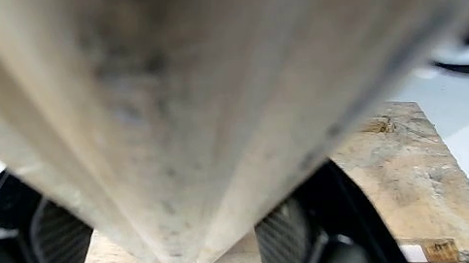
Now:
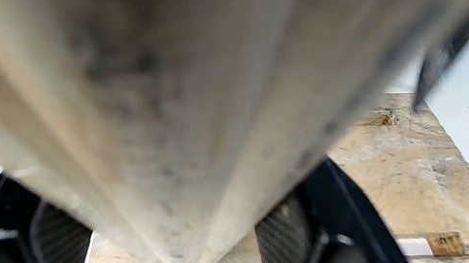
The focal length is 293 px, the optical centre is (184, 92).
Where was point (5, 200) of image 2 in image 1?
on the gripper
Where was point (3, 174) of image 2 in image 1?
on the gripper
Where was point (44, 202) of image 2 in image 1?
on the gripper
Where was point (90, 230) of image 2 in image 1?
on the gripper
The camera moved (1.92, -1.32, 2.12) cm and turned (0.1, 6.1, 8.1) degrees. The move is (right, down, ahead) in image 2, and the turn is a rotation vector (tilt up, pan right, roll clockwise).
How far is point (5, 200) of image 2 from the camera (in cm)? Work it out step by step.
Same point in image 1: it moves with the camera, so can't triangulate
Depth by eye: about 5.9 cm
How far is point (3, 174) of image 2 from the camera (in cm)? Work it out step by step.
Same point in image 1: it moves with the camera, so can't triangulate
Depth by eye: about 6.3 cm
